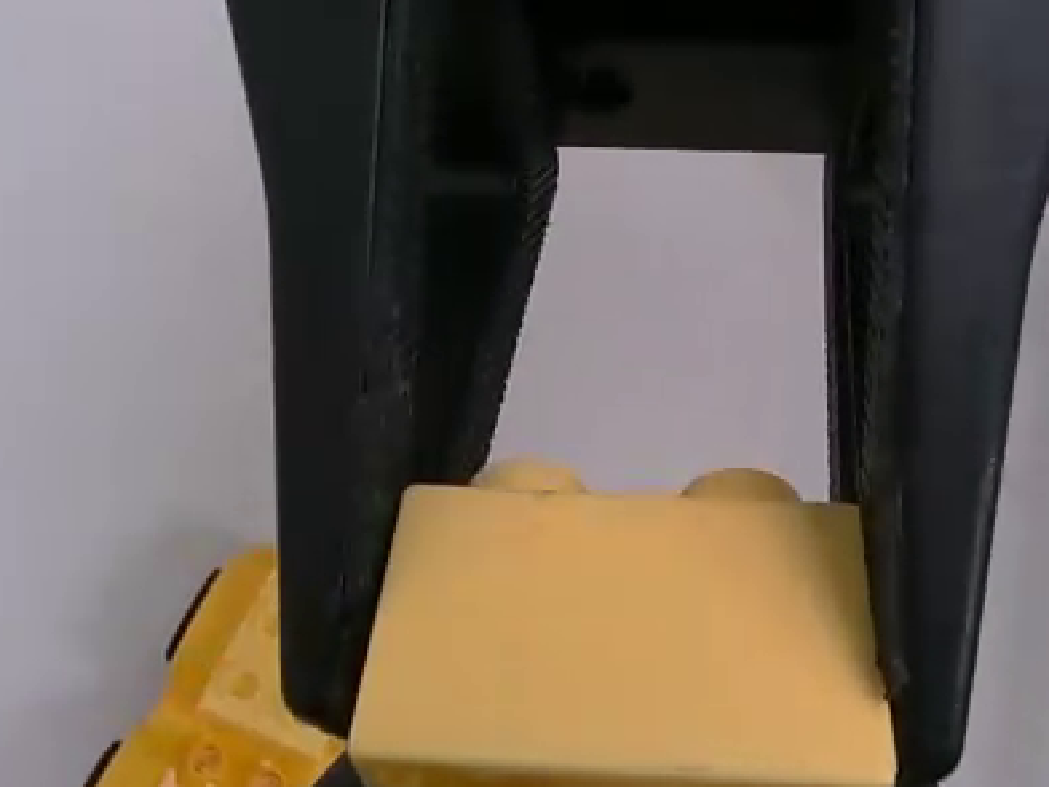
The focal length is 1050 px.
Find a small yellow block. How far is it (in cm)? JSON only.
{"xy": [624, 748], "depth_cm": 6.0}
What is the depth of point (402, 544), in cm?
6.8
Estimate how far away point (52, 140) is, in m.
0.335
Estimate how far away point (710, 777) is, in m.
0.060
